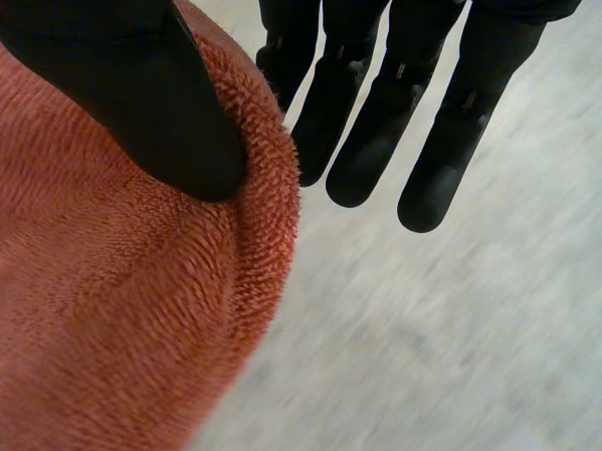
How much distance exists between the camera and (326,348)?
453 millimetres

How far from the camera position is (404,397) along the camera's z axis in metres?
0.433

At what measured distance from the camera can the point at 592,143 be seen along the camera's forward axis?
45.6cm

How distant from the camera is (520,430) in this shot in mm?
424

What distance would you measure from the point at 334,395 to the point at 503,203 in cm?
29.2

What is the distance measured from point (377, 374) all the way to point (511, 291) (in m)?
0.176

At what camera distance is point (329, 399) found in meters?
0.444

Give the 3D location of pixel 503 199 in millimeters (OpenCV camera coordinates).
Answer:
(234, -30, 458)

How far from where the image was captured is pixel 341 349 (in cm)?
45.1

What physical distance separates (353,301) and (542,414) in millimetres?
232

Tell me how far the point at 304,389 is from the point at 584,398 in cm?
30.0

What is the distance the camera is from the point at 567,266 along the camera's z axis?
17.42 inches

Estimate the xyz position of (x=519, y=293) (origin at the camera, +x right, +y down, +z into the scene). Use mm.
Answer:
(244, 76, 443)

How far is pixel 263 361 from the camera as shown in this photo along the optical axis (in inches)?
18.02

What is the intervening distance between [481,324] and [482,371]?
5.0cm

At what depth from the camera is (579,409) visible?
423mm

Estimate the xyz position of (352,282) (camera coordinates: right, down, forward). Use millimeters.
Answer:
(59, 66, 458)
